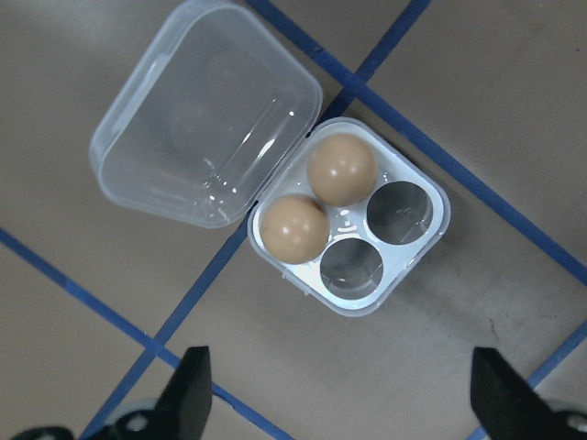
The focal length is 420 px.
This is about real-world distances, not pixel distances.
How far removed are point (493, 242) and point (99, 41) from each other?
0.30 meters

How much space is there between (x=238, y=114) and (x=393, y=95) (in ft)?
0.34

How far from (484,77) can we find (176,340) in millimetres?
288

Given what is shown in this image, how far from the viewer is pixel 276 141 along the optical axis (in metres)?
0.28

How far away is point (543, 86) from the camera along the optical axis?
0.28 meters

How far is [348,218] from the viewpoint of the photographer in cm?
26.7

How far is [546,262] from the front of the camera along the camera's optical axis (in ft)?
0.98

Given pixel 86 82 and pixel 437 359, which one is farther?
pixel 437 359

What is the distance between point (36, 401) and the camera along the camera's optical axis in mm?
343

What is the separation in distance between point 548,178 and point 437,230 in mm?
92

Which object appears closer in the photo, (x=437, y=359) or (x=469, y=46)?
(x=469, y=46)

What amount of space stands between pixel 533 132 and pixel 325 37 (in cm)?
15.1

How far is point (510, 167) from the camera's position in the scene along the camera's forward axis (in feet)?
0.94

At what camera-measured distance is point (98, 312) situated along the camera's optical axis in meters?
0.32

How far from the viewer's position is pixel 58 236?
312 millimetres

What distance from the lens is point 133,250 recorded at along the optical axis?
31.2 centimetres

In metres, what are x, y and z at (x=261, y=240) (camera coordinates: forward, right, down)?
(0.264, -0.022, 0.013)

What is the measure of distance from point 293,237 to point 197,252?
0.10 metres

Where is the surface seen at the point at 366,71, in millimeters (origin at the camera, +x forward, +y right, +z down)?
(278, 45, -97)

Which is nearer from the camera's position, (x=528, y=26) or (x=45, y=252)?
(x=528, y=26)

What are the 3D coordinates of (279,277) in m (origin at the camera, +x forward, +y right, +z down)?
(0.312, -0.013, 0.042)
